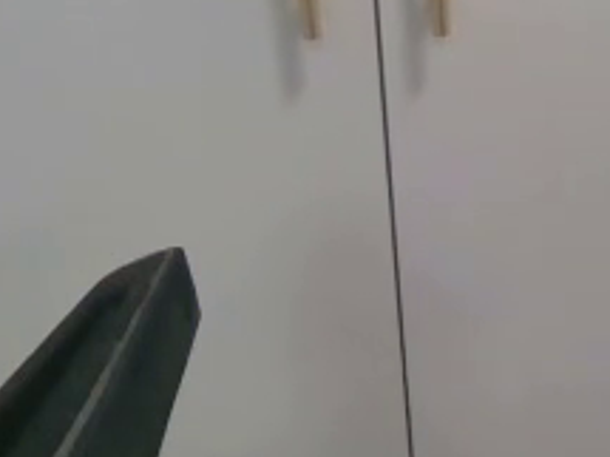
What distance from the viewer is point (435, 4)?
0.59 metres

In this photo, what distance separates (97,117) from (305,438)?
0.33m

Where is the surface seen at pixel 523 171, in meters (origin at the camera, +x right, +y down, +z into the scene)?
(0.159, -0.042, 0.660)

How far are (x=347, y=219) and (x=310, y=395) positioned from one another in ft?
0.58

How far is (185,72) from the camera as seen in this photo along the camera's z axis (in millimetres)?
641

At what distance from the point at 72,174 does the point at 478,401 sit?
0.37m

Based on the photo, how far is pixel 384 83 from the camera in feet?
2.08

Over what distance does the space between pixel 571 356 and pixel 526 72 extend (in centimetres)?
25.7

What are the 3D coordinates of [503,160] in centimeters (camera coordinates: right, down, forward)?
(14.3, -4.9, 65.7)

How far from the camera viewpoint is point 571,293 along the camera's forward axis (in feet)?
2.34

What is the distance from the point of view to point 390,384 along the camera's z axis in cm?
77.3

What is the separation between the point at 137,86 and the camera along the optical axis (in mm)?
649

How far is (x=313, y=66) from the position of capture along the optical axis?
0.63 m

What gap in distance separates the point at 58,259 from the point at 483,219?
1.035 ft

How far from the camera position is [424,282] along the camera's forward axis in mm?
716

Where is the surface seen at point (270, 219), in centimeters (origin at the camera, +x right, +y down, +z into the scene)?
(-2.2, -0.5, 69.5)

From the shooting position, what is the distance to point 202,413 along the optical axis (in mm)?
798

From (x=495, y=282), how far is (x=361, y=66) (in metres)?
0.20
